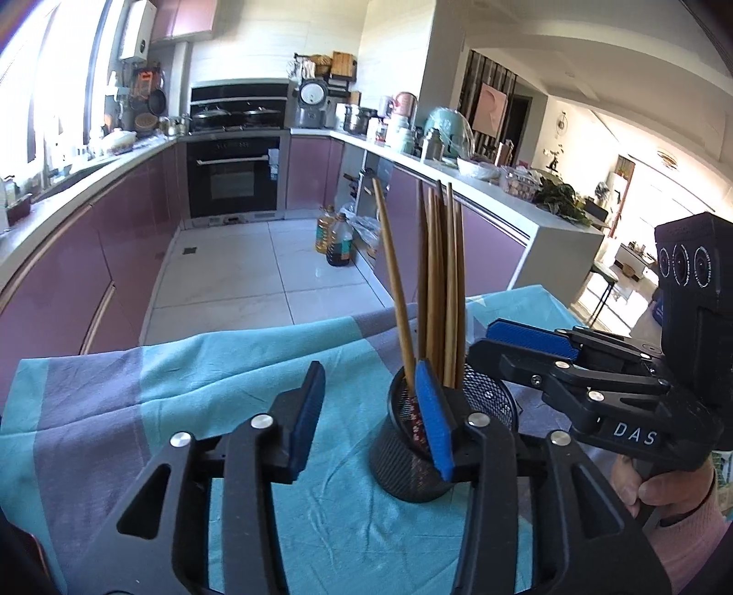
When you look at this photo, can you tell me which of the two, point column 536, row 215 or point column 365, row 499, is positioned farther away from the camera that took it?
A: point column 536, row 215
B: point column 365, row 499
A
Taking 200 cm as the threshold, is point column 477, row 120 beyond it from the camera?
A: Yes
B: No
A
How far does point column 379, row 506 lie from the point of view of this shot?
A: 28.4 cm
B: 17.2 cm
B
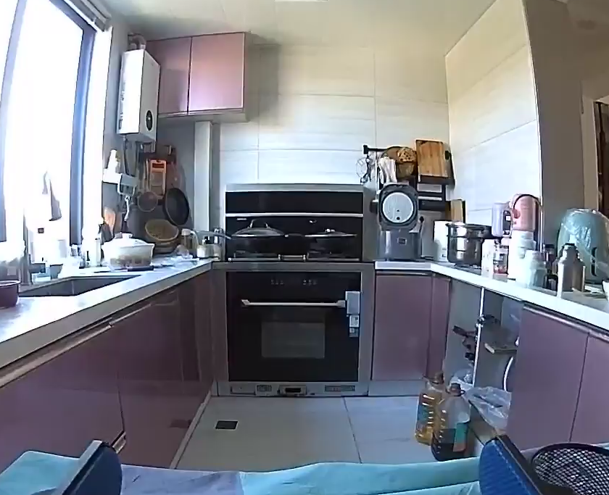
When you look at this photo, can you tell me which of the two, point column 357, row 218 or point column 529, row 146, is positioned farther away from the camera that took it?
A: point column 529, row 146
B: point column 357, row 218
B
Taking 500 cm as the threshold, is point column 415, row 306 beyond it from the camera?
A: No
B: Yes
A
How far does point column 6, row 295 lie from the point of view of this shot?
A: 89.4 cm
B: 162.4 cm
A
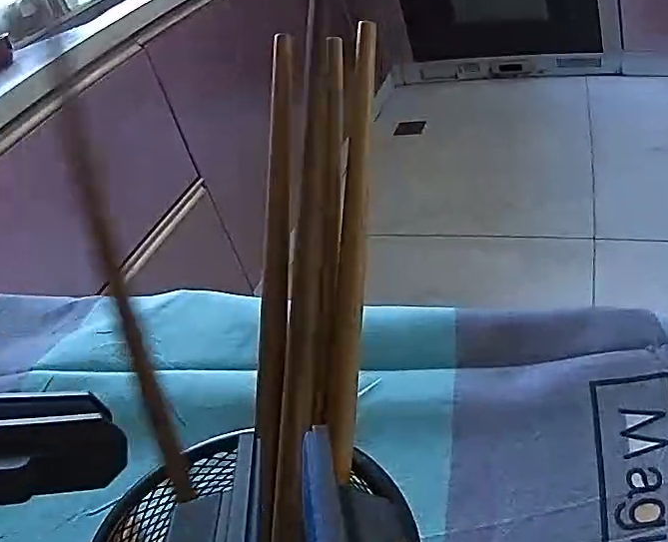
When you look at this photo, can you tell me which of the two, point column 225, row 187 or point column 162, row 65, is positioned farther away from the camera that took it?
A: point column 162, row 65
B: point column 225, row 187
B
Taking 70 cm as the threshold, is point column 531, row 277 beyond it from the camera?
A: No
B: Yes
B
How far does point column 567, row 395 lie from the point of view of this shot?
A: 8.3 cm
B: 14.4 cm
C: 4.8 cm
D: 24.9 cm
D
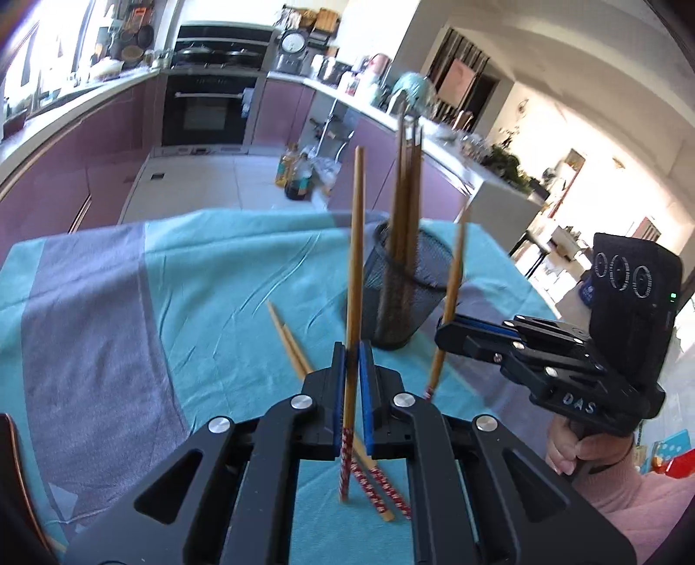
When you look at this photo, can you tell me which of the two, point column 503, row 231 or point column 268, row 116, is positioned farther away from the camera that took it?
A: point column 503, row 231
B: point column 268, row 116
B
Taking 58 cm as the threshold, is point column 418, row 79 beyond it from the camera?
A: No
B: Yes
B
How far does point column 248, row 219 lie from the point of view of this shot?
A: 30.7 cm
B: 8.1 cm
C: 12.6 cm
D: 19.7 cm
A
